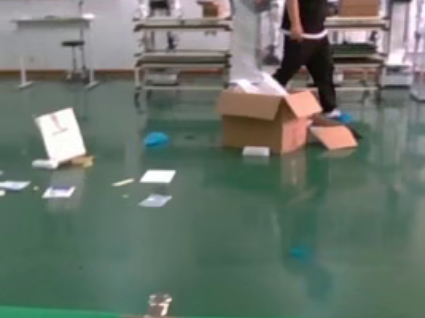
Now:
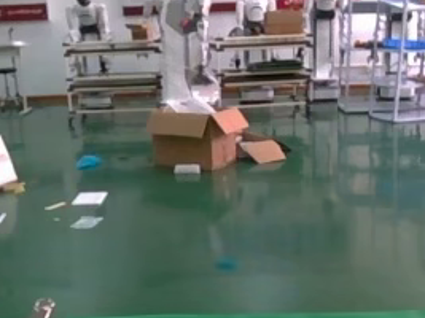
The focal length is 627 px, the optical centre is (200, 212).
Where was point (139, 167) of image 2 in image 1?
[204, 147]
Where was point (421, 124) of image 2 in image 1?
out of view
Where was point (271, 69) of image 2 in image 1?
[342, 52]
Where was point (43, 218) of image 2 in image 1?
[111, 194]
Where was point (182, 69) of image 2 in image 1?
[252, 48]
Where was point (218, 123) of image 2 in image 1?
[291, 106]
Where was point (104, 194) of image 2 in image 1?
[172, 173]
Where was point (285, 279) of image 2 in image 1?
[357, 271]
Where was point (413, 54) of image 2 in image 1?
out of view
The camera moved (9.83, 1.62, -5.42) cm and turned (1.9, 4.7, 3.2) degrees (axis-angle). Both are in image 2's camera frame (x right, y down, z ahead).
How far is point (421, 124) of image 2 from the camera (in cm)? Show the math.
Same point in image 1: out of view, so can't triangulate
Estimated depth ≈ 616.5 cm
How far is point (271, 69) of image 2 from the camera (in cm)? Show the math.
Same point in image 1: (342, 52)
Lens distortion: small
Corrected for the turn = (342, 52) rotated by (-1.9, -4.7, -3.2) degrees = (280, 70)
Parallax in x = 280 - 271 = 9 px, too small to triangulate
Estimated depth ≈ 687.8 cm
